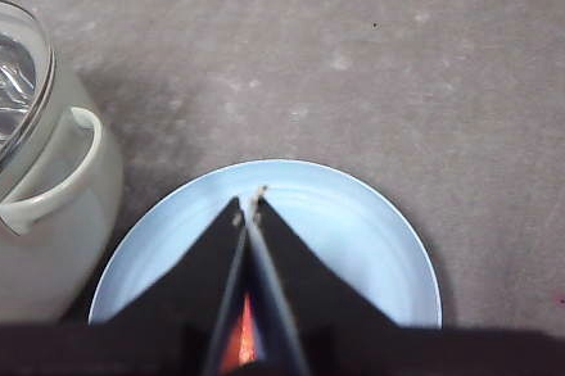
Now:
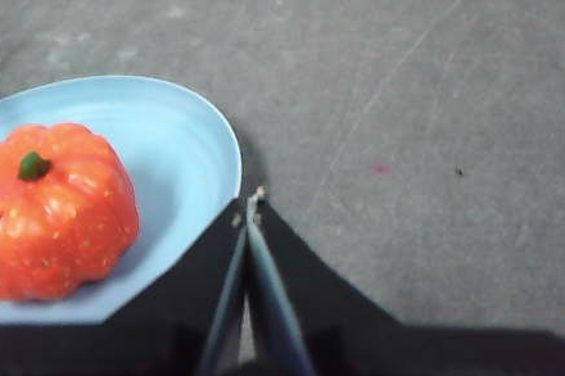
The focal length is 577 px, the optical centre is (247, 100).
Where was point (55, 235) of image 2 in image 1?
hidden
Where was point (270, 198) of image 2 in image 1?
[457, 315]
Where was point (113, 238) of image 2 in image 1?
hidden
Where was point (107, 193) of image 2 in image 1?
hidden
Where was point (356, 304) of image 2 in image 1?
on the gripper
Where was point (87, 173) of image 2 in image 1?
hidden
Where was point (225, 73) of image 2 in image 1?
[399, 152]
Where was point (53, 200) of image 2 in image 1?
hidden
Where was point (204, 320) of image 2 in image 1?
on the gripper
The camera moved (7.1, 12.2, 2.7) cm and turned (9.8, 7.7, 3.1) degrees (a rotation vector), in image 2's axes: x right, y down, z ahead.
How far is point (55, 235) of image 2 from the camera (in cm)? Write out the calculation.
Match in image 1: hidden, so can't triangulate
Estimated depth ≈ 22.6 cm
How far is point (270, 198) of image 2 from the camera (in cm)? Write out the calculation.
Match in image 1: (457, 315)
Lens distortion: small
Corrected for the turn = (457, 315) rotated by (-9.8, -7.7, -3.1) degrees = (400, 414)
Shift in y = 414 - 198 = 216 px
Pixels from centre = 414 - 100 = 314 px
Depth = (focal length × move down - pixels from centre × move ahead) / shift = (577 × 12.2 - 314 × 2.7) / 216 = (7039.4 - 847.8) / 216 = 6191.6 / 216 = 28.7 cm
